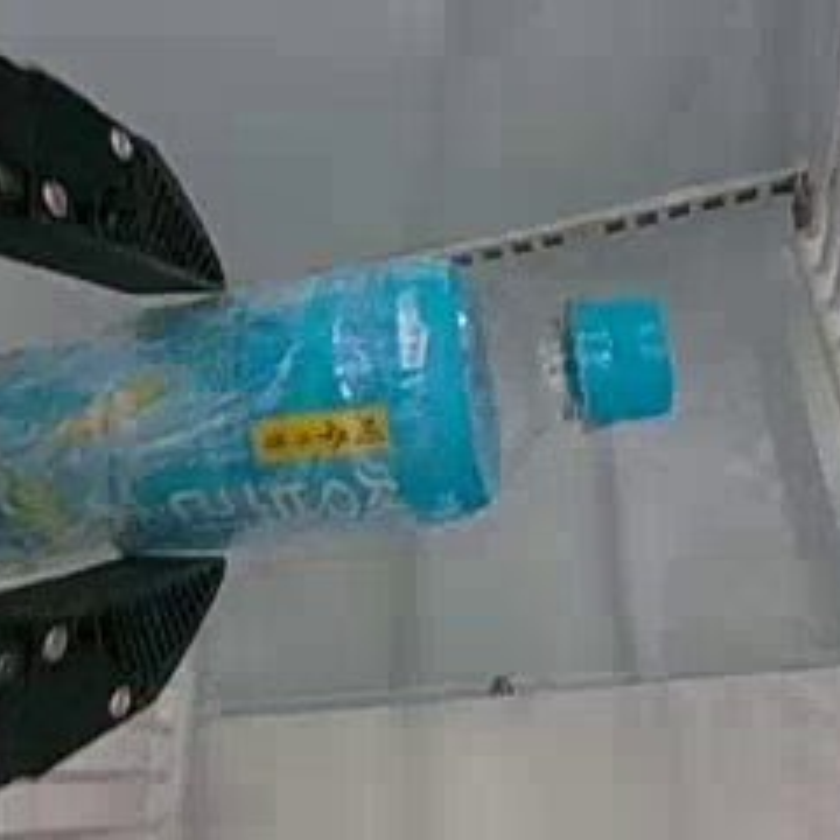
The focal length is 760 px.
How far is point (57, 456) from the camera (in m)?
0.164
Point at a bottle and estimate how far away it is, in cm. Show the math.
Location: (337, 400)
Edge pixels: (235, 298), (265, 534)
Apparent size = √((265 − 235)² + (534 − 298)²) = 238 px
Real size ≈ 5.2 cm
Distance = focal length × real size / apparent size = 760 × 5.2 / 238 = 16.6 cm
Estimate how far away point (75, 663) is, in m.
0.120
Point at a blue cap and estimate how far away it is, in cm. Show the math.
Location: (621, 372)
Edge pixels: (617, 299), (617, 421)
Apparent size = 421 − 299 = 122 px
Real size ≈ 2.5 cm
Distance = focal length × real size / apparent size = 760 × 2.5 / 122 = 15.6 cm
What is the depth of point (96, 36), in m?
0.245
